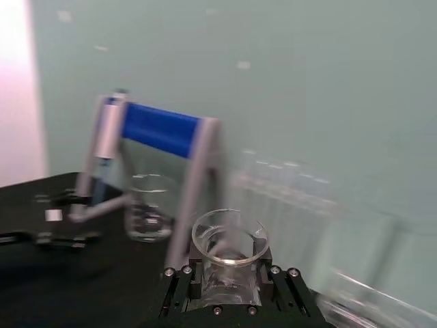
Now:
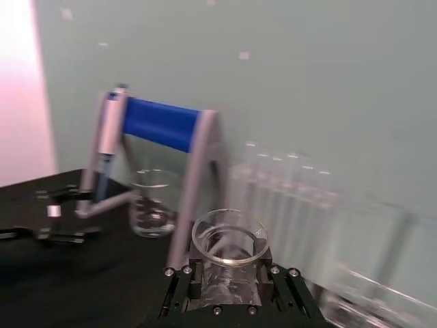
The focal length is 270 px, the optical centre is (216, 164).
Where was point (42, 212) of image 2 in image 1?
[41, 216]
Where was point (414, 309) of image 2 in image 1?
[404, 313]
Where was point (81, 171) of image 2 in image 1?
[77, 175]
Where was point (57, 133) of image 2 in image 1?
[50, 135]
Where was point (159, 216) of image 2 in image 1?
[155, 221]
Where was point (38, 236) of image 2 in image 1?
[38, 241]
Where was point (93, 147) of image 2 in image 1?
[90, 151]
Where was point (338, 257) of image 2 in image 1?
[332, 262]
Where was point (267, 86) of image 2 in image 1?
[266, 96]
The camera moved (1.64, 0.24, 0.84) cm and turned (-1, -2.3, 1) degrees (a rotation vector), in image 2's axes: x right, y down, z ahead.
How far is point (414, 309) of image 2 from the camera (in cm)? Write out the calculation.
In image 1: (404, 313)
Lens distortion: small
Without the rotation = (404, 313) rotated by (1, 2.3, -1) degrees = (421, 308)
Parallax in x = 421 - 414 = 7 px, too small to triangulate
Depth by eye ≈ 36.4 cm
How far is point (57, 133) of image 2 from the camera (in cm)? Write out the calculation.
In image 1: (50, 135)
Lens distortion: small
Without the rotation = (50, 135) rotated by (1, 2.3, -1) degrees = (64, 134)
Parallax in x = 64 - 57 = 7 px, too small to triangulate
Depth by eye ≈ 96.2 cm
